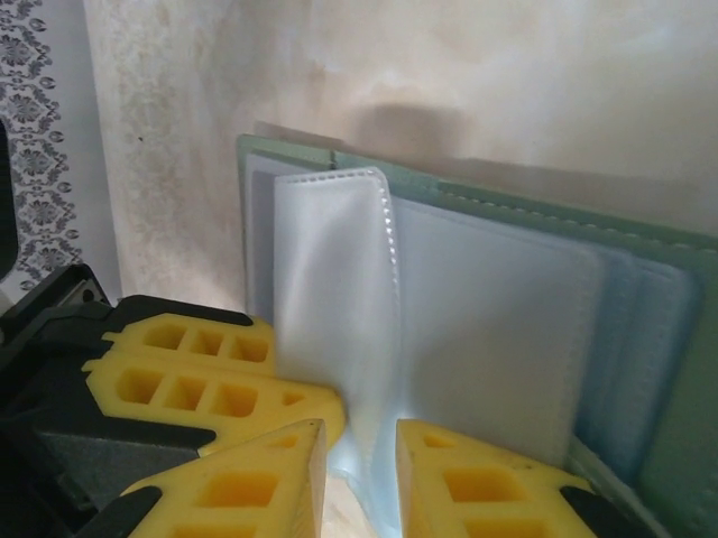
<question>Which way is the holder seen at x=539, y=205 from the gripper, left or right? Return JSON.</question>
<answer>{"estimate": "right"}</answer>
